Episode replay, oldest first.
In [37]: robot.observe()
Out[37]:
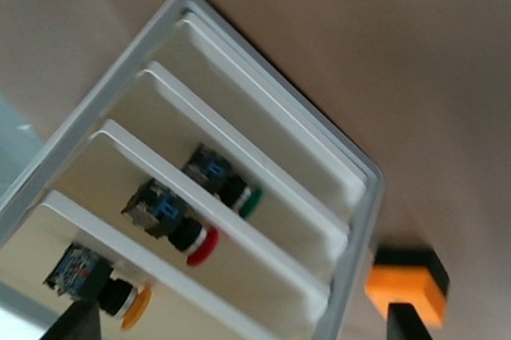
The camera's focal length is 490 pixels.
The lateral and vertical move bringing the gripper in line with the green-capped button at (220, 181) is 0.040 metres to the left and 0.002 metres up.
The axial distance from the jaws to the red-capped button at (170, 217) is 0.233 metres.
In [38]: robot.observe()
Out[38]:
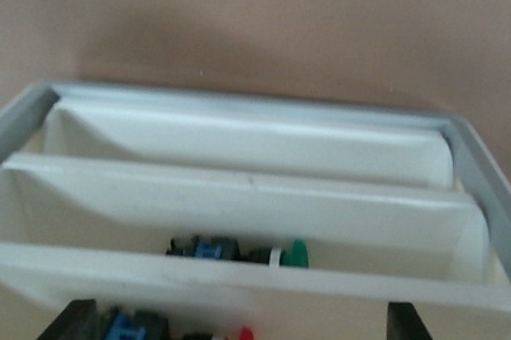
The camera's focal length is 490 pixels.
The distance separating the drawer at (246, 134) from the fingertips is 0.169 metres.
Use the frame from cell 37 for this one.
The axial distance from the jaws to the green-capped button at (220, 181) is 0.295 metres.
